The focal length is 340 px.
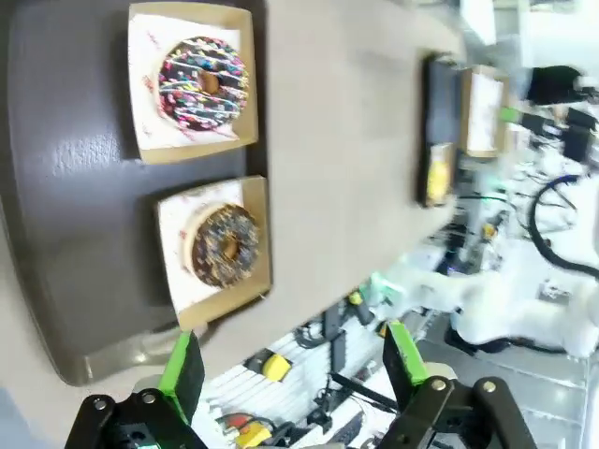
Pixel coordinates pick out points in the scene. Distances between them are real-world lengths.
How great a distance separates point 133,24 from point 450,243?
2.563 m

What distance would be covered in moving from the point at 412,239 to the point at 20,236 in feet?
2.626

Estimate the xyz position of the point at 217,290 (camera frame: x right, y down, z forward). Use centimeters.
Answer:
(-9.6, 7.3, 38.6)

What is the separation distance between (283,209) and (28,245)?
0.316 metres

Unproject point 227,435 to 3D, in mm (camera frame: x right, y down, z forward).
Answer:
(-147, 428, 599)

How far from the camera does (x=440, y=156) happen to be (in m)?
0.762

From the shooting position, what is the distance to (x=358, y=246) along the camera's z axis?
2.070 ft

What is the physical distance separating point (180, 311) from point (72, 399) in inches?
6.53

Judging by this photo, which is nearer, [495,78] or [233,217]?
[233,217]

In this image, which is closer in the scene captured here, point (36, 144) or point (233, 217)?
point (36, 144)

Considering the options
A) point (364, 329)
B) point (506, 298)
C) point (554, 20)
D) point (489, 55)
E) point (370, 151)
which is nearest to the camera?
point (370, 151)

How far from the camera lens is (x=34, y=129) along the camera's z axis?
211 mm

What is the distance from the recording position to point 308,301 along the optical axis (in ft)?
1.800

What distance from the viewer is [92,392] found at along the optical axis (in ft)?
0.958

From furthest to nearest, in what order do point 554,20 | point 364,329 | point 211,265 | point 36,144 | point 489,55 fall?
point 489,55, point 554,20, point 364,329, point 211,265, point 36,144

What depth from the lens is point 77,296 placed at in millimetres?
271

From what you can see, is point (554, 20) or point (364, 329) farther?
point (554, 20)

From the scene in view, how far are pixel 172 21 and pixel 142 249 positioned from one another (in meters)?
0.228

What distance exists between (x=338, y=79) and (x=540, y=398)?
391.0 cm

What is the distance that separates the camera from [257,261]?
1.324ft

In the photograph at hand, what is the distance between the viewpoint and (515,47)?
9.069 ft

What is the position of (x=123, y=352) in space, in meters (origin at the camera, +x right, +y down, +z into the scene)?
(-0.186, 0.131, 0.309)

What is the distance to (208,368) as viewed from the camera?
0.416 metres
